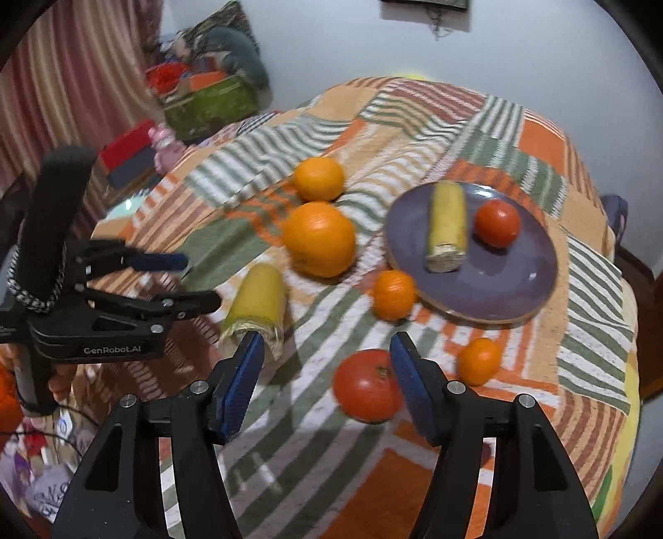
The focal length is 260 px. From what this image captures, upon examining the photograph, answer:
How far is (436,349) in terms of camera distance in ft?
0.563

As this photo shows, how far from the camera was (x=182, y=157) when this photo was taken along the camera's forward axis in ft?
1.125

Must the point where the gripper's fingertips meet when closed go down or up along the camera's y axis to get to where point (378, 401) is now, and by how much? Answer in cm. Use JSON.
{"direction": "down", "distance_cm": 3.1}

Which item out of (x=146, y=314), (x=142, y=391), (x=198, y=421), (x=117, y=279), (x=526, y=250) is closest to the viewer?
(x=198, y=421)

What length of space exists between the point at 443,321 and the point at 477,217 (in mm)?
117

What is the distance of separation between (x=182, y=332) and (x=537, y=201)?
1.589 feet

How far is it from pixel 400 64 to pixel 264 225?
3.983 feet

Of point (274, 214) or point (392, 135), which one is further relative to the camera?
point (392, 135)

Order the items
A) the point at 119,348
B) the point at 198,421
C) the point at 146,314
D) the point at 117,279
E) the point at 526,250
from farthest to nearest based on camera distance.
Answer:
1. the point at 117,279
2. the point at 526,250
3. the point at 146,314
4. the point at 119,348
5. the point at 198,421

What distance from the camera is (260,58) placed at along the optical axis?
1057 millimetres

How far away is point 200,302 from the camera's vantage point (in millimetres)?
161

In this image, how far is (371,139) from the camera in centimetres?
36.3

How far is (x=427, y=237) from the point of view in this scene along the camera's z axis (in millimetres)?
239

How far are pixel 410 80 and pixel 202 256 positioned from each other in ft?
1.869

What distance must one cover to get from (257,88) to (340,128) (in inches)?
50.36

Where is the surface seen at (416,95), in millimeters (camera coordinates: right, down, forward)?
(186, -362, 400)

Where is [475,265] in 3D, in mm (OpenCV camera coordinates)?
(143, -9, 213)

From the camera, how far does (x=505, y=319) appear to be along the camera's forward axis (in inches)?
6.44

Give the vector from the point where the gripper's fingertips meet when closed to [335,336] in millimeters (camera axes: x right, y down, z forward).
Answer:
(8, 9, 57)

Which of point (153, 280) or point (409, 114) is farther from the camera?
point (409, 114)

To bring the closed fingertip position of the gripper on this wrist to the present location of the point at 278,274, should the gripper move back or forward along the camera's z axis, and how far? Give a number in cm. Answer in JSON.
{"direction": "forward", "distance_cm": 7.4}

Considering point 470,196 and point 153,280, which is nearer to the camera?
point 153,280

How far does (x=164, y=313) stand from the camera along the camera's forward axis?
13.0 cm

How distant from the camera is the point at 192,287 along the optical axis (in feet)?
0.713

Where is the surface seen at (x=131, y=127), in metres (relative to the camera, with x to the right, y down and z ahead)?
(-1.189, -0.915, 1.046)

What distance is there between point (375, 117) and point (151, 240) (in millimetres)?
421

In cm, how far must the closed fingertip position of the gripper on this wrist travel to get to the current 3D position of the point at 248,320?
5.0
